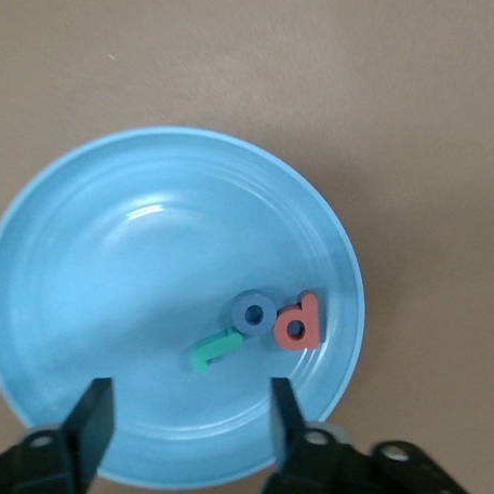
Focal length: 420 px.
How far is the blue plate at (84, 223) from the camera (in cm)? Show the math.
Actual span ≈ 19.7 cm
Opposite edges: (14, 200), (332, 411)
Span in the image = √((332 − 14)² + (411 − 200)²) = 382 px
Distance from the camera = focal length × actual span / span in the image = 420 × 19.7 / 382 = 21.7 cm
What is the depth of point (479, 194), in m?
0.229
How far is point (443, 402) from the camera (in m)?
0.254
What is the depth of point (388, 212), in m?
0.231
